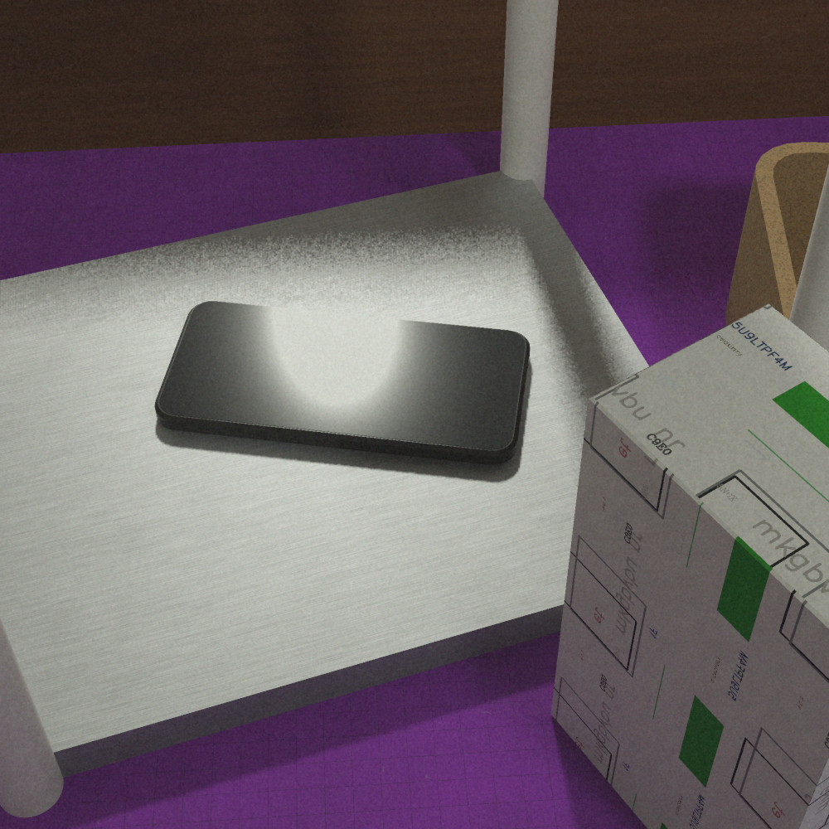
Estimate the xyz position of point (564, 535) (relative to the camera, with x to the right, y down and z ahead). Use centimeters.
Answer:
(5.4, 4.4, 51.4)

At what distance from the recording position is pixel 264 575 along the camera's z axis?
504 millimetres

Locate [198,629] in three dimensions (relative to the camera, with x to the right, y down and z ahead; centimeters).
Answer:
(-7.4, 7.4, 48.8)

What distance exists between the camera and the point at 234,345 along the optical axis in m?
0.570

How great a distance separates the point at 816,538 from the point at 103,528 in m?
0.278

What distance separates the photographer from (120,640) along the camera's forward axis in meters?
0.486

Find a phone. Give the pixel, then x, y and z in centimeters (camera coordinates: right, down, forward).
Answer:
(347, 382), at (-2.6, -1.2, 55.6)

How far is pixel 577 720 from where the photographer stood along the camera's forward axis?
1.528 feet

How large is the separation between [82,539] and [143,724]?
0.082 meters

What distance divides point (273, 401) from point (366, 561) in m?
0.080

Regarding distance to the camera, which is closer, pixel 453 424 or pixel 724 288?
pixel 453 424

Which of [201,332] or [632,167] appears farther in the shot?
[632,167]

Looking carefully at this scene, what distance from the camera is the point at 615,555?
0.392 metres

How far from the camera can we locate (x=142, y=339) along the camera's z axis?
1.919 feet

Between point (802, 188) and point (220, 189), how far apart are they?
0.886ft

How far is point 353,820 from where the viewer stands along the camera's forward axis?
0.458m

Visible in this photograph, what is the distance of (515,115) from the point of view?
2.063 feet

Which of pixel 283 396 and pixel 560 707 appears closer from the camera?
pixel 560 707
